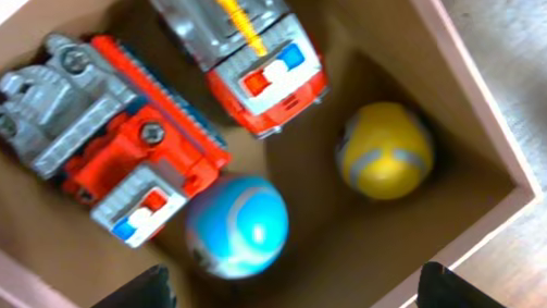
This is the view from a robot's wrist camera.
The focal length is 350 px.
Q: If I want to set a napkin beside the blue ball at [236, 234] on the side away from the yellow ball at [386, 145], which side of the blue ball at [236, 234] is that in the image, right or left?
A: Left
Q: After a left-right flip of the image, is the blue ball at [236, 234] to the right or left of the yellow ball at [386, 145]?
A: Right
